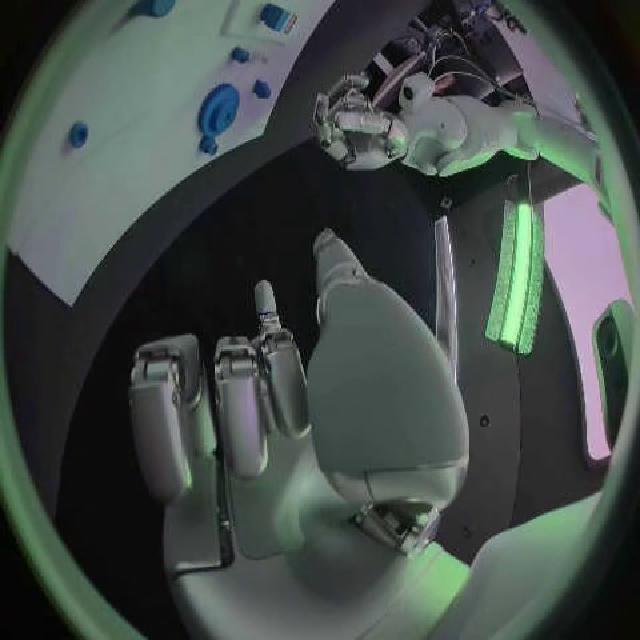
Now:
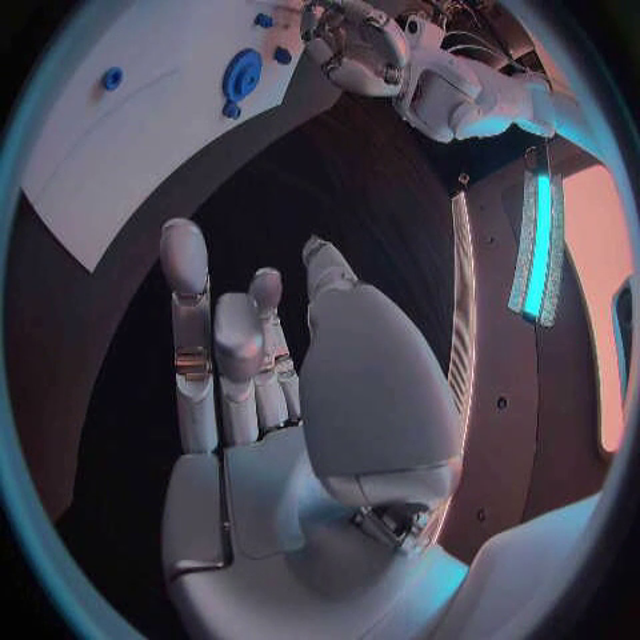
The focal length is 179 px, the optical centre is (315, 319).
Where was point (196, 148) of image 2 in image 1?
[170, 186]
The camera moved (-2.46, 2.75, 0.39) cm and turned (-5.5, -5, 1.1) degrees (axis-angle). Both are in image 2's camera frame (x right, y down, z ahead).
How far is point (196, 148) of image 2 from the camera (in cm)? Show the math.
Same point in image 1: (170, 186)
Lens distortion: too large to triangulate
Depth by eye ≈ 16.7 cm
